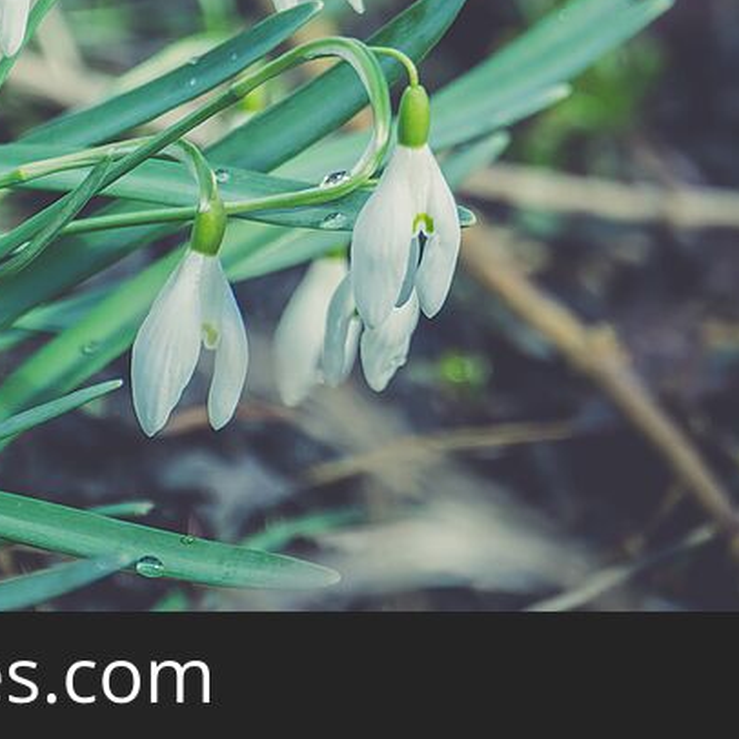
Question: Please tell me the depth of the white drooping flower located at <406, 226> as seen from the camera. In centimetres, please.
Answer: 24.8 cm.

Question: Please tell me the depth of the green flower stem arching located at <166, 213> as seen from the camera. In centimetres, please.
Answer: 26.8 cm.

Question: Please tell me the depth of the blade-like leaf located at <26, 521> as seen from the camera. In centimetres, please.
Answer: 26.9 cm.

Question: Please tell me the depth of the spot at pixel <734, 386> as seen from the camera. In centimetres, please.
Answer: 39.1 cm.

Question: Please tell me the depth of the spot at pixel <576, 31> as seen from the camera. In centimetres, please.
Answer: 32.6 cm.

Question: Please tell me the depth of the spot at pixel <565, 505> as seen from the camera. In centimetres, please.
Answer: 36.5 cm.

